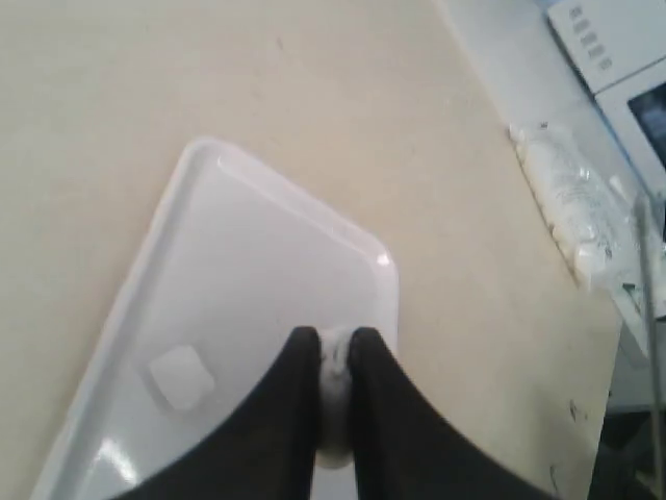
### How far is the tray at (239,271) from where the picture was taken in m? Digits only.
0.305

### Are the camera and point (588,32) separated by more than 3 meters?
No.

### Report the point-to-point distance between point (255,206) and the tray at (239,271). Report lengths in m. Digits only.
0.052

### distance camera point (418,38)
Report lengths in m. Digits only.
0.699

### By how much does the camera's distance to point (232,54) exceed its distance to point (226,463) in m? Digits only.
0.331

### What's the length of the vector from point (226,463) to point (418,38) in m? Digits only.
0.707

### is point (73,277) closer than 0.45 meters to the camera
Yes.

